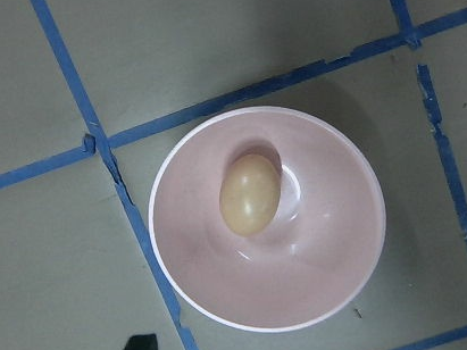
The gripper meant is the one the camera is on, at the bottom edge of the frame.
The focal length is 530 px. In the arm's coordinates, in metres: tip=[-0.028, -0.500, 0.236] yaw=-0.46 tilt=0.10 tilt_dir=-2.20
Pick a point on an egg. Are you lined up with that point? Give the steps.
Egg: pixel (252, 183)
Where the gripper would land: (296, 168)
Error right in the image ≈ -0.032 m
Error up in the image ≈ -0.003 m
Image right, in the arm's axes = (cos(yaw), sin(yaw)) = (cos(-0.46), sin(-0.46)) = (0.896, -0.444)
Image up, in the arm's axes = (-sin(yaw), cos(yaw)) = (0.444, 0.896)
Move = error right × image right + error up × image up = -0.032 × (0.896, -0.444) + (-0.003) × (0.444, 0.896) = (-0.030, 0.012) m
Target = tip + move = (-0.028, -0.500) + (-0.030, 0.012) = (-0.058, -0.488) m
Distance to move = √((-0.030)² + 0.012²) = 0.032 m
Lined up (within 0.02 m)? 0.032 ≥ 0.02, so no
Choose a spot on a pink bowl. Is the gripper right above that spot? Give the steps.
Pink bowl: pixel (280, 280)
Where the gripper would land: (296, 168)
Error right in the image ≈ -0.014 m
Error up in the image ≈ -0.076 m
Image right, in the arm's axes = (cos(yaw), sin(yaw)) = (cos(-0.46), sin(-0.46)) = (0.896, -0.444)
Image up, in the arm's axes = (-sin(yaw), cos(yaw)) = (0.444, 0.896)
Move = error right × image right + error up × image up = -0.014 × (0.896, -0.444) + (-0.076) × (0.444, 0.896) = (-0.046, -0.062) m
Target = tip + move = (-0.028, -0.500) + (-0.046, -0.062) = (-0.074, -0.562) m
Distance to move = √((-0.046)² + (-0.062)²) = 0.077 m
Lined up (within 0.02 m)? 0.077 ≥ 0.02, so no
